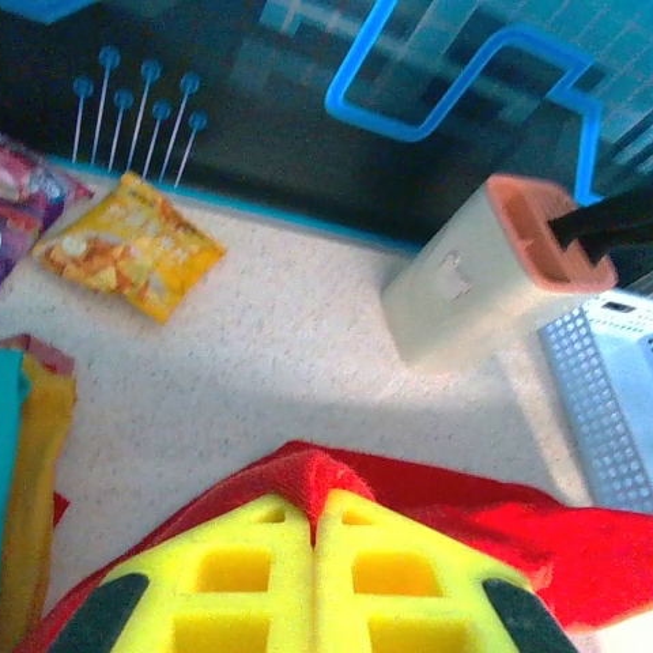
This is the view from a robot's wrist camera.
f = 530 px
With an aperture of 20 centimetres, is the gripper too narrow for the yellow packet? No.
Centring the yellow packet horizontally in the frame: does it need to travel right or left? Right.
